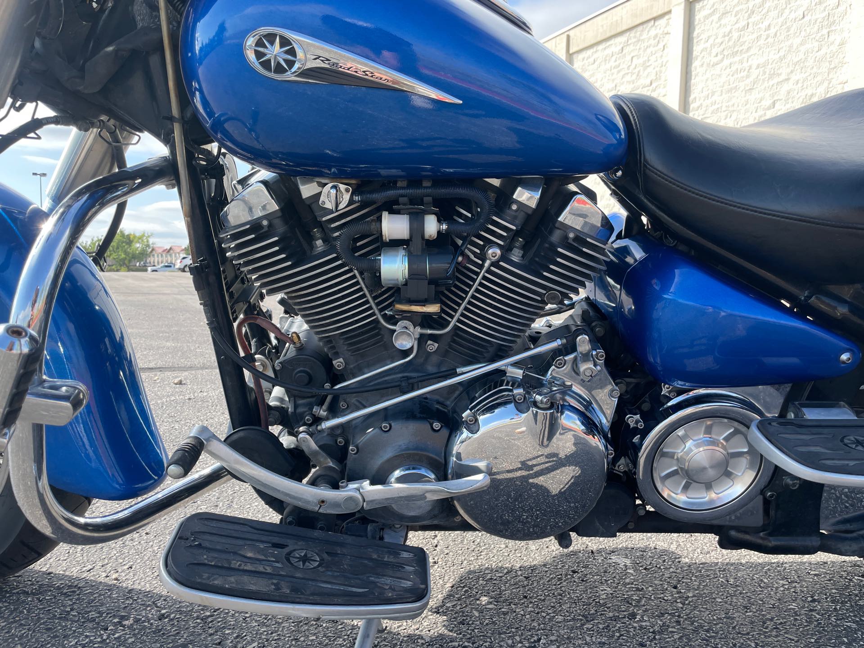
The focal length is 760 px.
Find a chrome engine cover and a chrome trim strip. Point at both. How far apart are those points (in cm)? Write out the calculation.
Chrome engine cover: at (529, 465), depth ≈ 98.4 cm
Chrome trim strip: at (289, 607), depth ≈ 86.7 cm
Offset in the image plane ≈ 32.2 cm
Depth offset = 98.4 − 86.7 = 11.7 cm
Distance = √(offset in the image plane² + depth offset²) = √(32.2² + 11.7²) = 34.3 cm
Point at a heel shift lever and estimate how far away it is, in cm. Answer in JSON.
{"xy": [316, 495], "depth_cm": 94.2}
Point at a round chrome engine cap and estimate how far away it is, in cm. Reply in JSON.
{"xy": [702, 463], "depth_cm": 101.3}
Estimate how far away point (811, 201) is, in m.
0.960
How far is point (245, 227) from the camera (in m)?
0.911
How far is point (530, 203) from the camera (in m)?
0.927
